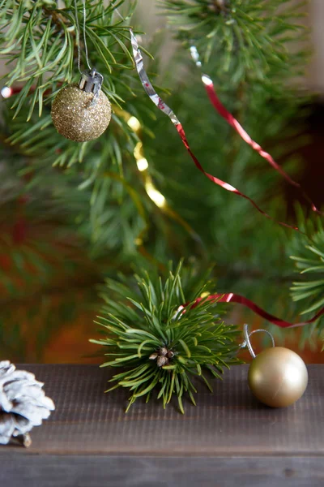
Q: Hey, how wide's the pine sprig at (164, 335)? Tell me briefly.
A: To grasp the pine sprig at (164, 335), the gripper must open about 90 mm.
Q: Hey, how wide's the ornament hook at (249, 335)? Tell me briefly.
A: To grasp the ornament hook at (249, 335), the gripper must open about 21 mm.
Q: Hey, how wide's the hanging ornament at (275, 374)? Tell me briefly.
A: To grasp the hanging ornament at (275, 374), the gripper must open about 36 mm.
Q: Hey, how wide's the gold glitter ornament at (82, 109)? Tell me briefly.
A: To grasp the gold glitter ornament at (82, 109), the gripper must open about 37 mm.
